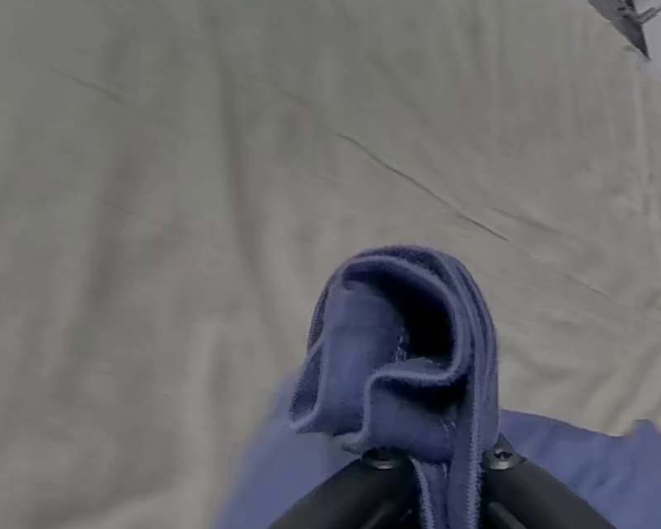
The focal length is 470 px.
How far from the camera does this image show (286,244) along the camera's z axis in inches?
11.99

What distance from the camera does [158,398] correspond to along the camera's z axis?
0.785 feet

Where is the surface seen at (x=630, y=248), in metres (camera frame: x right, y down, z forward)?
(0.396, -0.015, 0.534)

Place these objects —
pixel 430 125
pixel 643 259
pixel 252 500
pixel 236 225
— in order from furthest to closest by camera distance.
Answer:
pixel 643 259 → pixel 430 125 → pixel 236 225 → pixel 252 500

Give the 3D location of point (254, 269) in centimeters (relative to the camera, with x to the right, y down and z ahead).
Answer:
(-4.7, 0.3, 29.0)

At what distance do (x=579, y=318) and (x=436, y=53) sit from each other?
32.0cm

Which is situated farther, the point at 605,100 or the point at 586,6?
the point at 586,6

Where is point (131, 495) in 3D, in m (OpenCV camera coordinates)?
(-0.107, 0.117, 0.215)

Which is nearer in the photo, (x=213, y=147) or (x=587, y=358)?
(x=213, y=147)

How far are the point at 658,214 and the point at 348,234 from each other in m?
0.59

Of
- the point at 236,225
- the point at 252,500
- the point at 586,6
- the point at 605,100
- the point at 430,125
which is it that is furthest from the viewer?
the point at 586,6

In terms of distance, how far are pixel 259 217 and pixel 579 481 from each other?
34.0 cm

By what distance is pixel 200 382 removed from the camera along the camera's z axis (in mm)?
253

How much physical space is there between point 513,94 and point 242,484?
496 millimetres

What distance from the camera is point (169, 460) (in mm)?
231

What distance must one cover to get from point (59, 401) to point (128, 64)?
0.693ft

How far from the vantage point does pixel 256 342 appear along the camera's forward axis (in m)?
0.28

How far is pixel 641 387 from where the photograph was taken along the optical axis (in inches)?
17.64

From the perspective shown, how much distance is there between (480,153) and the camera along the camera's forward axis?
435 mm

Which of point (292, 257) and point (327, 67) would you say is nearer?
point (292, 257)

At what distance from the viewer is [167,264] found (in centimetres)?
26.5

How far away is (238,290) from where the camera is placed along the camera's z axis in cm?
28.0

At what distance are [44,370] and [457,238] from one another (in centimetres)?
31.1
